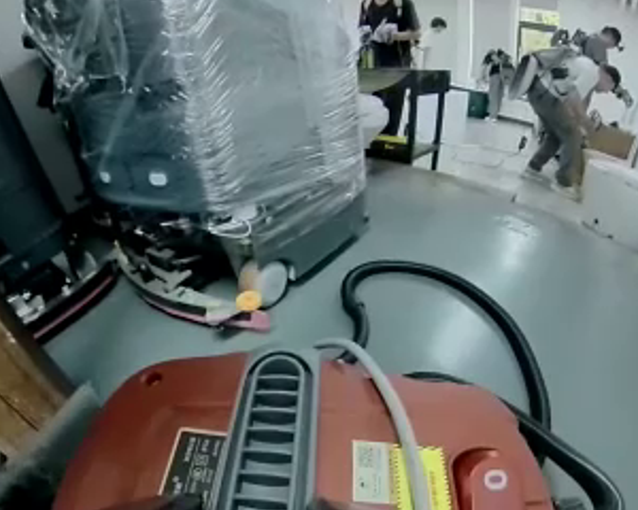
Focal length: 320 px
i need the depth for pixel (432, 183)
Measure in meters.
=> 1.748
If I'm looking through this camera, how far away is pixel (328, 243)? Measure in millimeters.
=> 1004
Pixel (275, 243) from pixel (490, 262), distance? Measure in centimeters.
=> 73.6
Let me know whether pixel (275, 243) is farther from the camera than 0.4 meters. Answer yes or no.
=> Yes
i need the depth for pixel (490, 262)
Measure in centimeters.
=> 108.0
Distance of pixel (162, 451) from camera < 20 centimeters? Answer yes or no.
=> Yes
